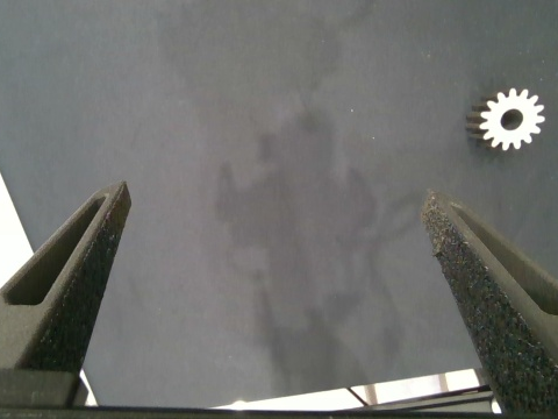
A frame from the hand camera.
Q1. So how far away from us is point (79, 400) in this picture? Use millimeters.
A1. 60 mm

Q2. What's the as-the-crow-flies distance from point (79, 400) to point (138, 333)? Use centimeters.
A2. 34.0 cm

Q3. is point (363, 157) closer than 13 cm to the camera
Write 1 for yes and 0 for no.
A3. 0

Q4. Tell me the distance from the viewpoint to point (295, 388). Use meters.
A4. 0.375 m

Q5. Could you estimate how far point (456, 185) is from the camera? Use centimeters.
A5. 32.4 cm

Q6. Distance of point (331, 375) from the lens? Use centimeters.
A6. 37.0 cm

